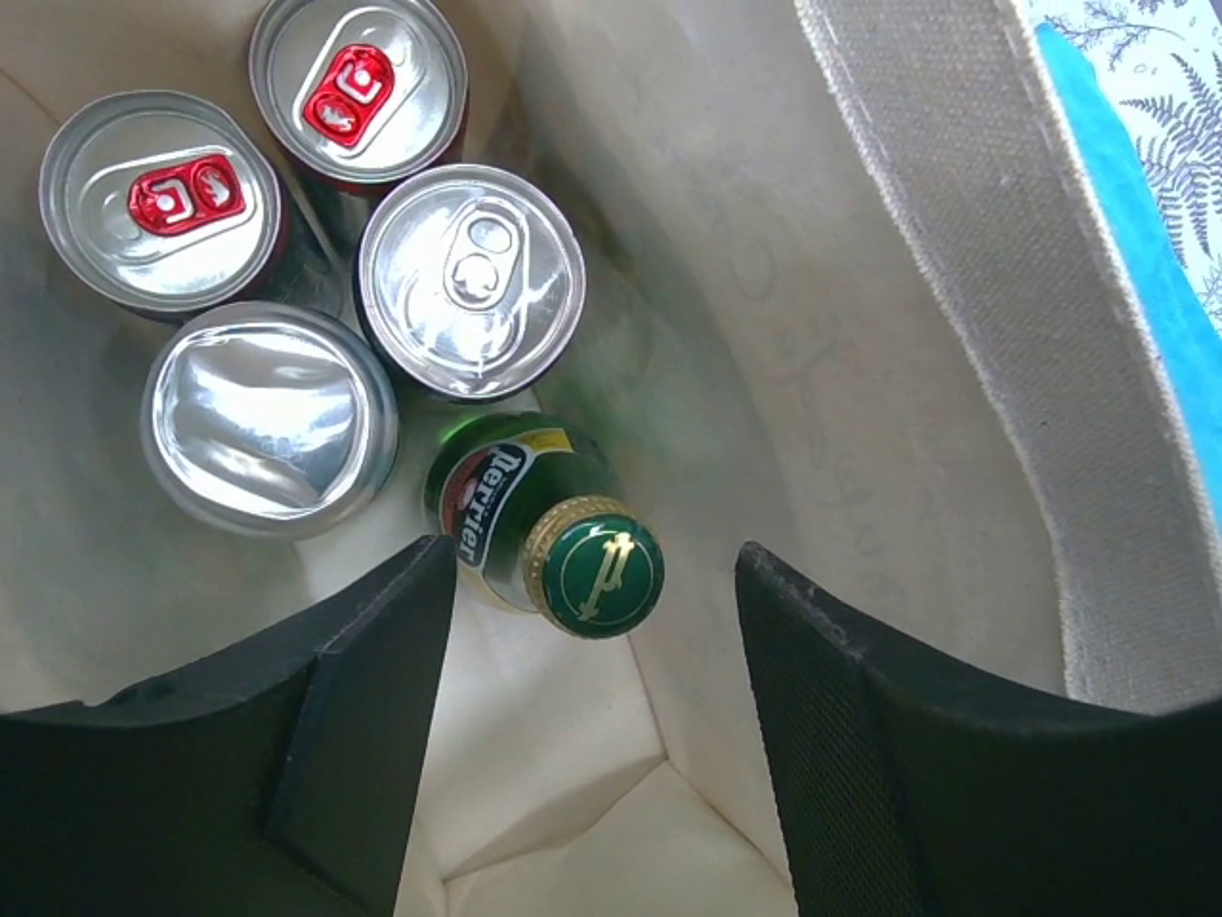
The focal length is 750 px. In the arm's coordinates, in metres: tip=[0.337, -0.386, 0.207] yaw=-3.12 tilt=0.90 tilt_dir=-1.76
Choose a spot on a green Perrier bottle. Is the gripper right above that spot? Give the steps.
Green Perrier bottle: pixel (524, 491)
Spot straight below the gripper: (589, 555)
Offset right in the picture ≈ -0.006 m
Offset up in the picture ≈ 0.011 m
Picture right, in the arm's axes = (cos(yaw), sin(yaw)) = (cos(-3.12), sin(-3.12)) = (-1.000, -0.022)
Picture up, in the arm's axes = (-sin(yaw), cos(yaw)) = (0.022, -1.000)
Move = offset right × picture right + offset up × picture up = -0.006 × (-1.000, -0.022) + 0.011 × (0.022, -1.000) = (0.006, -0.011) m
Goal = tip + move = (0.337, -0.386) + (0.006, -0.011) = (0.343, -0.397) m
Distance to move = √(0.006² + (-0.011)²) = 0.013 m
Lined up (within 0.02 m)? 0.013 < 0.02, so yes
